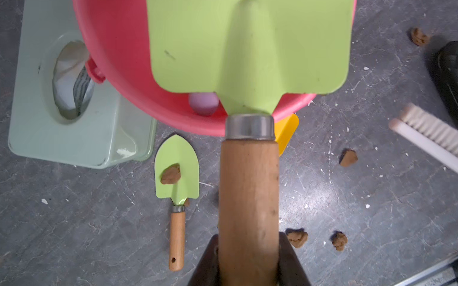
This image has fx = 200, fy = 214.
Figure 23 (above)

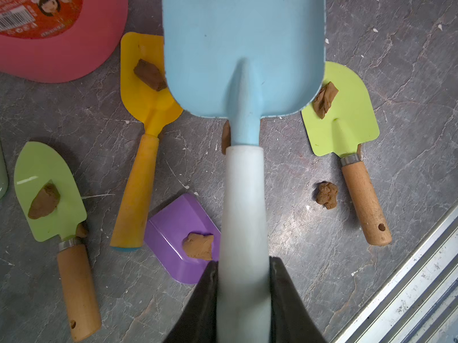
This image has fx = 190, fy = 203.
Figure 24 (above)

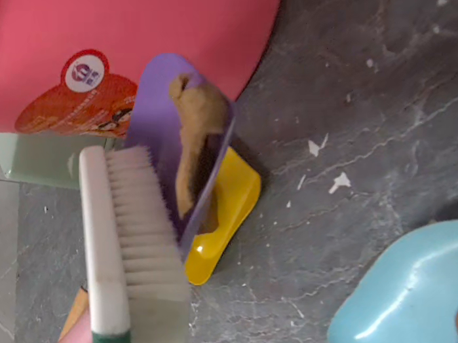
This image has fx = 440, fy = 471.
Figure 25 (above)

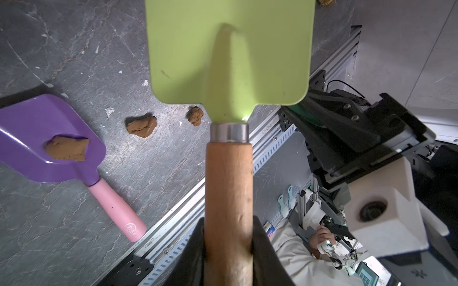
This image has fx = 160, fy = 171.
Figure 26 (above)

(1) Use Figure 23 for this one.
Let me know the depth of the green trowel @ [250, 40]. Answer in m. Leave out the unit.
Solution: 0.064
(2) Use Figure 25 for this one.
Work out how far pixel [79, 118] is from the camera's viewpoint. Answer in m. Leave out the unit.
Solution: 0.249
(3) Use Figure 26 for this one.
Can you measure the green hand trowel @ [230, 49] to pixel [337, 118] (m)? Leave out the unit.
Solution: 0.119
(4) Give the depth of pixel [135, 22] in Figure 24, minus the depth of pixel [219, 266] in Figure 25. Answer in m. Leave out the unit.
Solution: -0.088
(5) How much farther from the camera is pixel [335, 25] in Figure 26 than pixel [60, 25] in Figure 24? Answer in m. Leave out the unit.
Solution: 0.246
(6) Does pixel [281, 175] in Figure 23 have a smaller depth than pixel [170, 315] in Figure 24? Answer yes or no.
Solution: No.
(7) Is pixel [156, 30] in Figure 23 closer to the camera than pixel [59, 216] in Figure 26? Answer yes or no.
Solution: Yes.
